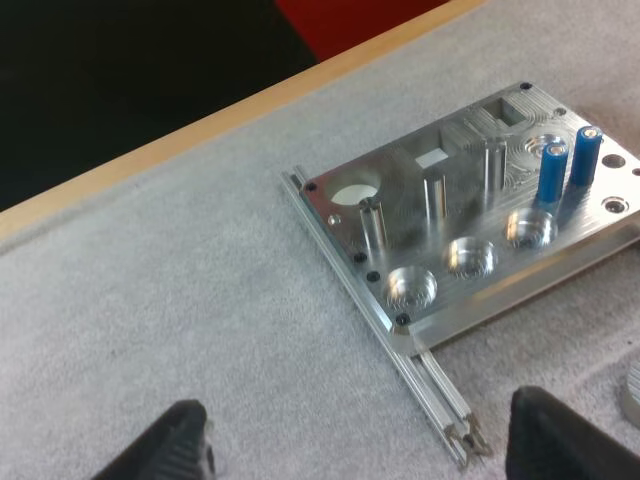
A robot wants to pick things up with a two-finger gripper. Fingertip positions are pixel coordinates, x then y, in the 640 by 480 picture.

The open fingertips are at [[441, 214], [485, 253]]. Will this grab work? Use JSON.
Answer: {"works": false, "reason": "finger_hits_object"}

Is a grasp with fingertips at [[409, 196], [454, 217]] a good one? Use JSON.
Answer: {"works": true}

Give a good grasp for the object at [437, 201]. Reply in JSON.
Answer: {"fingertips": [[411, 205], [459, 201]]}

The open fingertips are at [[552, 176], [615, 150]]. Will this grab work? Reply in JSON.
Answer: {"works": false, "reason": "blocked"}

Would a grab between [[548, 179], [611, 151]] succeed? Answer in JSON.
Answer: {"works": false, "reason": "blocked"}

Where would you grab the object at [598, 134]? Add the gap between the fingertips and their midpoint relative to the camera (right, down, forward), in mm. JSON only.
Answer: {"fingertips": [[559, 153], [613, 167]], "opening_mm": 41, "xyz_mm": [196, -70, 475]}

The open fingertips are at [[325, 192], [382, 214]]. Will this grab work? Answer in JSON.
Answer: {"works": false, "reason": "finger_hits_object"}

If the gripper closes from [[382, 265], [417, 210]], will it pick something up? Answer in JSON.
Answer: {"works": false, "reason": "slips"}

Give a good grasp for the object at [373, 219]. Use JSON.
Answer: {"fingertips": [[350, 234], [398, 225]]}

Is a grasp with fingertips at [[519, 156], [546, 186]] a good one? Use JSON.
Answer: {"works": false, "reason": "misses"}

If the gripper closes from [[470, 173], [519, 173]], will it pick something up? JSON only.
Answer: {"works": true}

